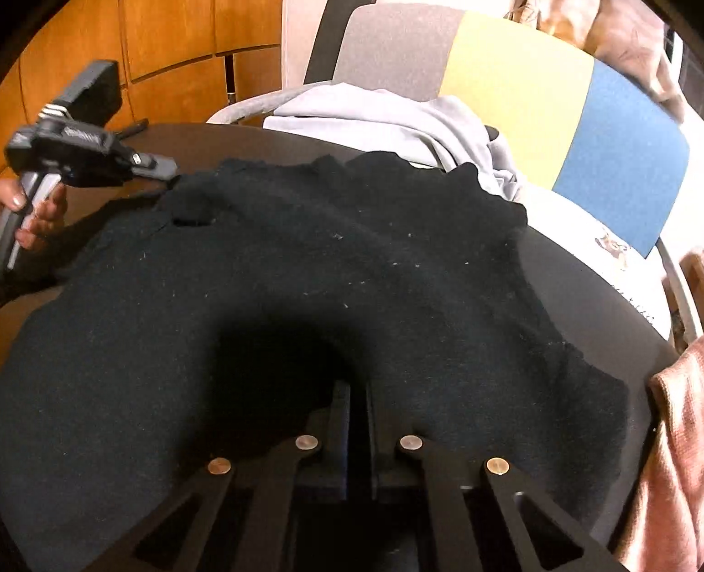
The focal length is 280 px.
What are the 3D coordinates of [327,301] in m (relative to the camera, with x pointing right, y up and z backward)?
(-0.013, -0.008, -0.153)

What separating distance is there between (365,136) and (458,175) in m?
0.321

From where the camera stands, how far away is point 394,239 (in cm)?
19.7

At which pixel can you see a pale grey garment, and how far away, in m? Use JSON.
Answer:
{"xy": [378, 116], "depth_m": 0.544}

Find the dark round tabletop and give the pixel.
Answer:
(597, 285)

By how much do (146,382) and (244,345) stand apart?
0.063 meters

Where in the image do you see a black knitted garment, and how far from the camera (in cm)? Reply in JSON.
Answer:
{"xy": [310, 285], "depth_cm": 16.2}

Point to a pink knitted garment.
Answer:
(684, 426)

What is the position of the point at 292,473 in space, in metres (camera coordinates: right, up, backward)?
(-0.015, -0.046, -0.057)

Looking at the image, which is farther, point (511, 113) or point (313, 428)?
point (511, 113)

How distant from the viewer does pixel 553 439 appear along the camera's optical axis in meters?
0.104

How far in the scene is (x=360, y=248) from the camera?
0.186 meters

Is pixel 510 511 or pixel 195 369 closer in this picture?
pixel 510 511

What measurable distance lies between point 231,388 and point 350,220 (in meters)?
0.143

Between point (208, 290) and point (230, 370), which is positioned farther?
point (208, 290)

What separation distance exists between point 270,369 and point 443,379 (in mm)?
84

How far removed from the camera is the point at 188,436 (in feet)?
0.329

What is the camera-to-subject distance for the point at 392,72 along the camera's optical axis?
67.5 cm

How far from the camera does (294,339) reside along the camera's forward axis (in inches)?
5.50

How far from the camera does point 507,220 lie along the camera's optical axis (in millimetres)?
236

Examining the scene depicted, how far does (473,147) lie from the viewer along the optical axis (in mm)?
531
